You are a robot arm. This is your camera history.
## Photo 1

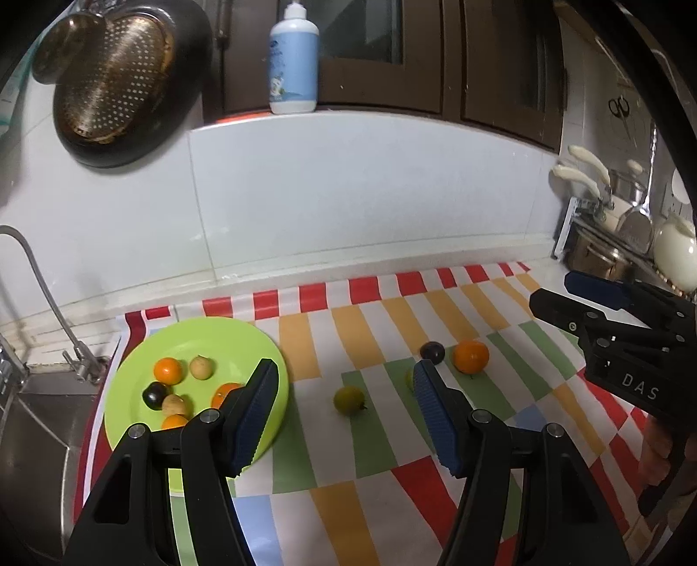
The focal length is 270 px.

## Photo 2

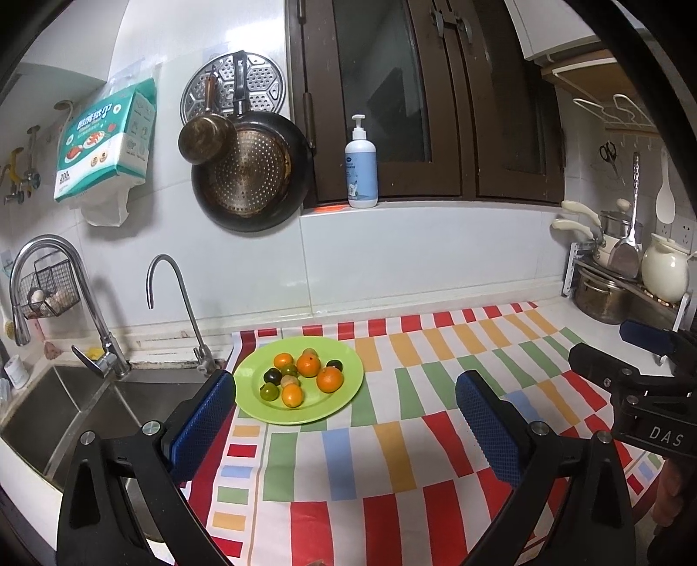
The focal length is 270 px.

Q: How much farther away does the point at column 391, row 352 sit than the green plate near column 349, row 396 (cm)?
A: 12.0 cm
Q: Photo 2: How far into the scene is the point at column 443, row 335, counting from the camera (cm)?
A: 50.9 cm
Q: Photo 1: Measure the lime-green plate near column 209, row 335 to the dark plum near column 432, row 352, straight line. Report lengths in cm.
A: 25.5 cm
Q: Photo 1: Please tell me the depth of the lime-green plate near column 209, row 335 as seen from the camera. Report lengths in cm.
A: 28.9 cm
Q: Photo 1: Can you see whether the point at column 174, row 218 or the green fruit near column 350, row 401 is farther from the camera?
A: The point at column 174, row 218
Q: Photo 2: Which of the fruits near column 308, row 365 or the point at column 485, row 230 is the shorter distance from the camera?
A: The fruits near column 308, row 365
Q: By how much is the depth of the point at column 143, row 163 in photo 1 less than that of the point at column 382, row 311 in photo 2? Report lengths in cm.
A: 33.3 cm
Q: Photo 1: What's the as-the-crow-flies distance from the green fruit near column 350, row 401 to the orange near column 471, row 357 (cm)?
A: 13.1 cm
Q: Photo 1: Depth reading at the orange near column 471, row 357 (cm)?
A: 24.8 cm
